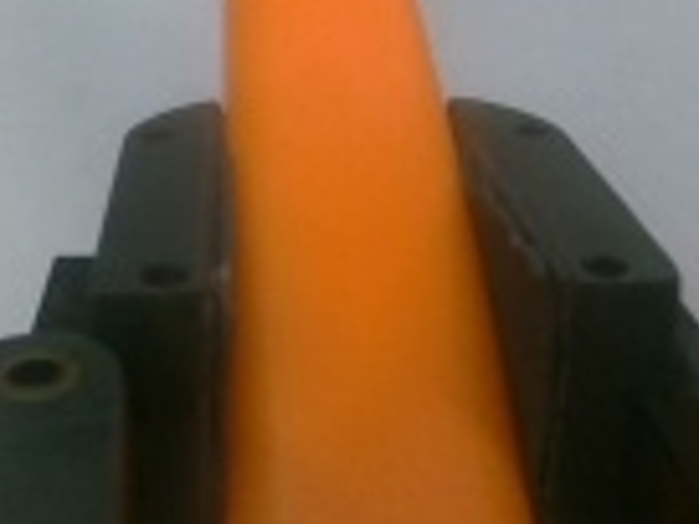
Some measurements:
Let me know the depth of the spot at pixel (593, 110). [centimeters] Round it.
22
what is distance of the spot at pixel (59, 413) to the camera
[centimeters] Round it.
7
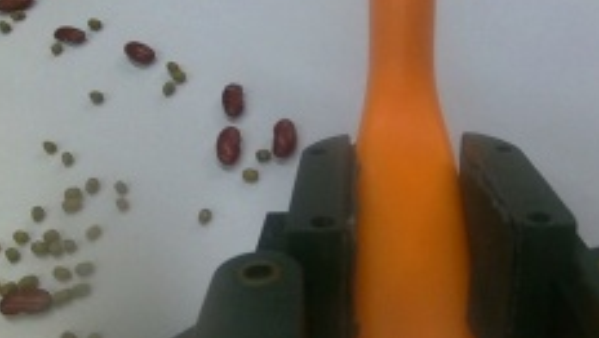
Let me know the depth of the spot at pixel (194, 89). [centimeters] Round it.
23
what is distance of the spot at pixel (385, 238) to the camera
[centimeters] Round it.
9
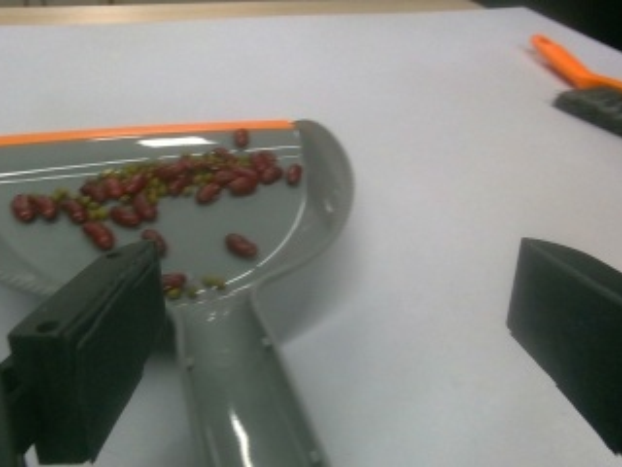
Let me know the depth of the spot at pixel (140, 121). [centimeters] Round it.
25
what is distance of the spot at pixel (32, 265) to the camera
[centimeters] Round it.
16
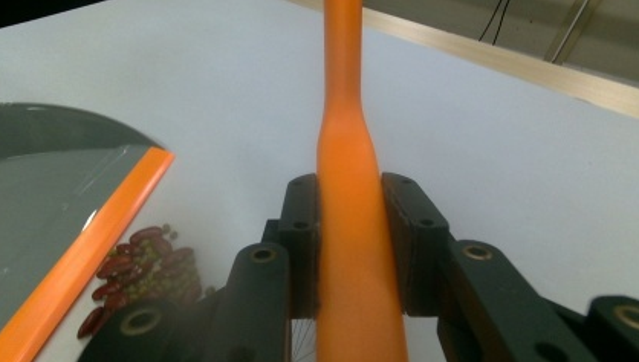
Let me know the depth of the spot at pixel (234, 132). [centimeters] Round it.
25
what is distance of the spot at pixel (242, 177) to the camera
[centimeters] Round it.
22
